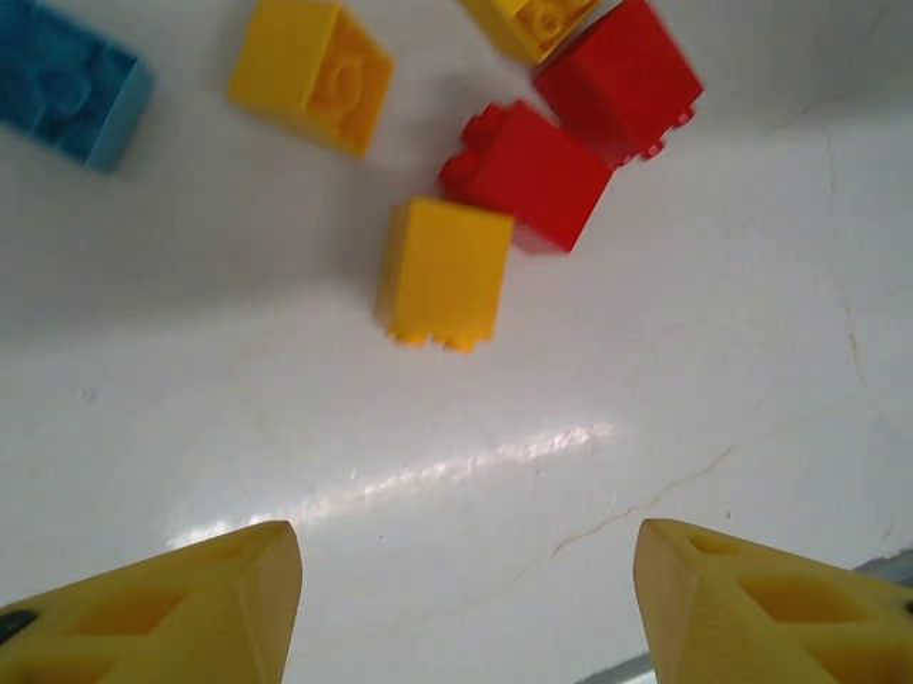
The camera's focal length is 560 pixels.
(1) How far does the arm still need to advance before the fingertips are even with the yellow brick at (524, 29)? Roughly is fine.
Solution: 5 inches
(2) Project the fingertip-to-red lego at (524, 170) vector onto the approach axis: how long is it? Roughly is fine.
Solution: 4 inches
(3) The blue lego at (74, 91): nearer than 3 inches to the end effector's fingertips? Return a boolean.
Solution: False
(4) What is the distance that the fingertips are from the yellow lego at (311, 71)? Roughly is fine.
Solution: 5 inches
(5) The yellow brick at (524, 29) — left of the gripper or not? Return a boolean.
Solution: False
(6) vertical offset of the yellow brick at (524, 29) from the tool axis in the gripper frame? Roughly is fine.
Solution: 3 inches up
